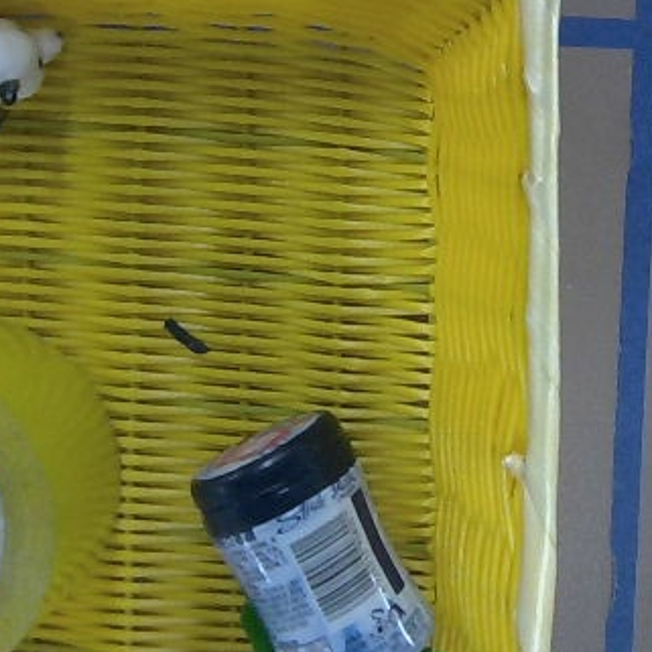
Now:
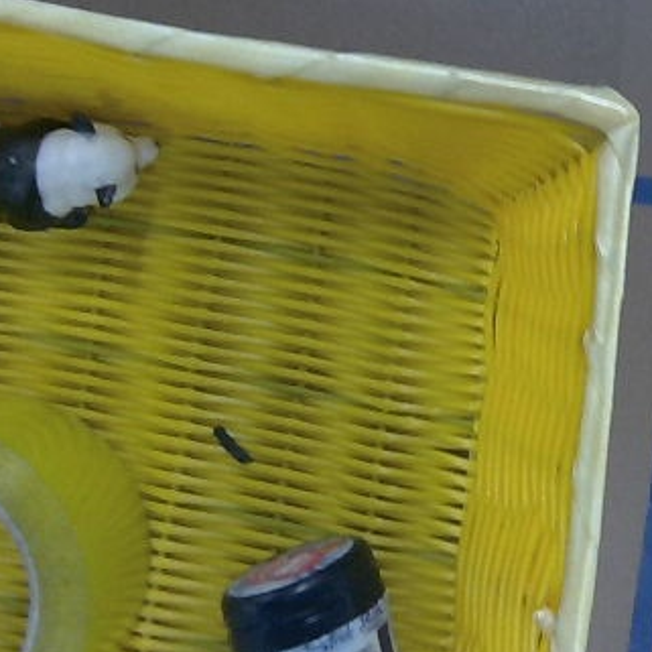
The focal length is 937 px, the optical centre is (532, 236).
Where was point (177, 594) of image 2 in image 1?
[153, 488]
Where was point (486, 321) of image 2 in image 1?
[430, 183]
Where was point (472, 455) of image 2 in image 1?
[431, 319]
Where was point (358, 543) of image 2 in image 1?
[324, 416]
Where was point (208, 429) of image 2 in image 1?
[159, 323]
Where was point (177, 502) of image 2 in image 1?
[139, 399]
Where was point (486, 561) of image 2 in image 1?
[455, 418]
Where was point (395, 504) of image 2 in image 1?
[360, 376]
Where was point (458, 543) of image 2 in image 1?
[428, 406]
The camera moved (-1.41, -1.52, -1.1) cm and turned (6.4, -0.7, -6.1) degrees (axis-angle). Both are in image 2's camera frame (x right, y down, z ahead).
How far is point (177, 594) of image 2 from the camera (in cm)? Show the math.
Same point in image 1: (153, 488)
Lens distortion: small
Without the rotation = (153, 488) rotated by (-6.4, 0.7, 6.1) degrees = (122, 559)
Shift in x = 122 - 177 = -55 px
Pixels from centre = 122 - 532 = -410 px
Depth = (focal length * move right - pixels from centre * move ahead) / shift = (937 * (-1.41) - (-410) * (-1.1)) / (-55) = (-1321.17 - 451) / (-55) = -1772.17 / (-55) = 32.2 cm
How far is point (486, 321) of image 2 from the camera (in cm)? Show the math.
Same point in image 1: (430, 183)
Lens distortion: small
Without the rotation = (430, 183) rotated by (-6.4, 0.7, 6.1) degrees = (442, 278)
Shift in x = 442 - 486 = -44 px
Pixels from centre = 442 - 532 = -90 px
Depth = (focal length * move right - pixels from centre * move ahead) / shift = (937 * (-1.41) - (-90) * (-1.1)) / (-44) = (-1321.17 - 99) / (-44) = -1420.17 / (-44) = 32.3 cm
